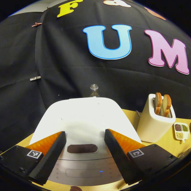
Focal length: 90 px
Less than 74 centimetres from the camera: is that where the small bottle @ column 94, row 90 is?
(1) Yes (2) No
(1)
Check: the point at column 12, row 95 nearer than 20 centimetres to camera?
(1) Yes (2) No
(2)
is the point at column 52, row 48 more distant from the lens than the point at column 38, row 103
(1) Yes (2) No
(2)
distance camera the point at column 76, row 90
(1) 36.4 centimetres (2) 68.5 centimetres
(2)
